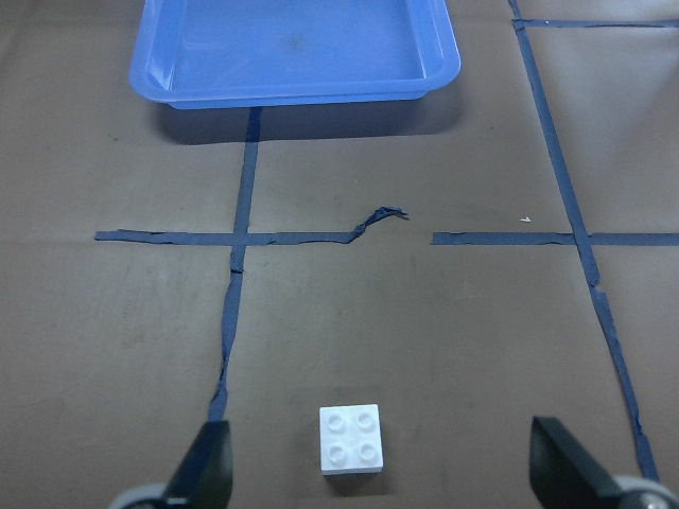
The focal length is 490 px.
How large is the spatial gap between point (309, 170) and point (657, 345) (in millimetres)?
263

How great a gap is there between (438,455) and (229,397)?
0.405 ft

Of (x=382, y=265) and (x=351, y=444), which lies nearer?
(x=351, y=444)

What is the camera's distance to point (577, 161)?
0.382 m

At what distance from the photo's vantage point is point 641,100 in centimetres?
41.7

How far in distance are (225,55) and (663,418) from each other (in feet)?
1.424

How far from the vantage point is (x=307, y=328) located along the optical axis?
12.18 inches

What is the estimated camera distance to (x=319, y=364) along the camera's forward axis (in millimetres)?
297

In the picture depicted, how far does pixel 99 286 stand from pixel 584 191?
0.351m

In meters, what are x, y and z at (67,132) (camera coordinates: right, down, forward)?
(-0.227, -0.097, 0.398)

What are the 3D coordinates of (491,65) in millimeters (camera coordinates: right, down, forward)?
(131, -168, 441)

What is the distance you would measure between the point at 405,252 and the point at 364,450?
0.449 feet

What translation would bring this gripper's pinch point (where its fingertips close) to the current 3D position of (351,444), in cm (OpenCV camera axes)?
(-0.8, 4.0, 9.4)

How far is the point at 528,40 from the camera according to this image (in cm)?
45.8

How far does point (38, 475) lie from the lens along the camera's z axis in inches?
10.40

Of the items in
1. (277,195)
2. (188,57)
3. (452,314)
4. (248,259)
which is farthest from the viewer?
(188,57)

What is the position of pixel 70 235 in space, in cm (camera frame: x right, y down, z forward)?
(-19.5, -1.1, 34.6)

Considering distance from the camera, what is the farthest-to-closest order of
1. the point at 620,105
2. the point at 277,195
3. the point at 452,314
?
the point at 620,105, the point at 277,195, the point at 452,314

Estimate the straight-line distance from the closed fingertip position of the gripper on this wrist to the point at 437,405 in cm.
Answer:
13.5

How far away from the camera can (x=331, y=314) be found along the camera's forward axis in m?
0.314

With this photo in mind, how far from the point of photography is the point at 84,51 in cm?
45.2

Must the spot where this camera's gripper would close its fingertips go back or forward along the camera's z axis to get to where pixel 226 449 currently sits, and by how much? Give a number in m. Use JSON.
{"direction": "back", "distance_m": 0.022}

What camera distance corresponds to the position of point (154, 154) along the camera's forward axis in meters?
0.385

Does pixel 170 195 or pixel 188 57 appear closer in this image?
pixel 170 195

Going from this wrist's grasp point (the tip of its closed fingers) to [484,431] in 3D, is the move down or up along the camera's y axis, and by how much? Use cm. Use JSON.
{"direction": "down", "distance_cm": 4.2}

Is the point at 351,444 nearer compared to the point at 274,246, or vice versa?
the point at 351,444

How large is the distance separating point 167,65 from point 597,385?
1.360ft
